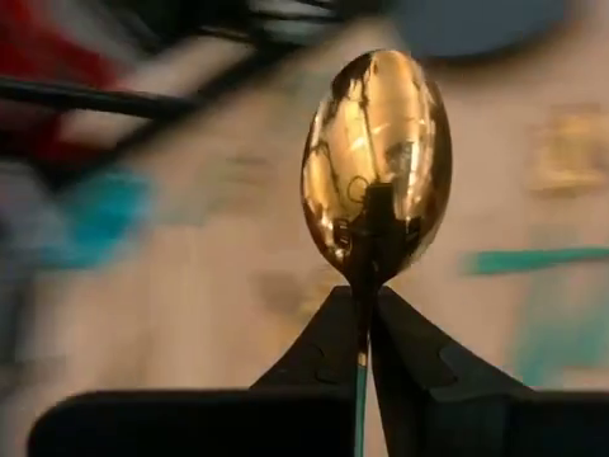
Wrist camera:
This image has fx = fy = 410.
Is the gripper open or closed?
The gripper is closed around the handle of a spoon.
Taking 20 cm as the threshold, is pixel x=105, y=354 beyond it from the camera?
yes
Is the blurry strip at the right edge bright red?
No, the blurry strip at the right edge is green.
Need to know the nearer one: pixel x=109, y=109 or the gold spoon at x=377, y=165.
the gold spoon at x=377, y=165
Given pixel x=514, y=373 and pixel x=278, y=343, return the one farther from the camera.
pixel x=278, y=343
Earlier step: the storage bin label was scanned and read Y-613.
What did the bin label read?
Y-613
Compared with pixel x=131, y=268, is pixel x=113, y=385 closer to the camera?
yes
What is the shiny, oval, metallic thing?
The head of a gold spoon.
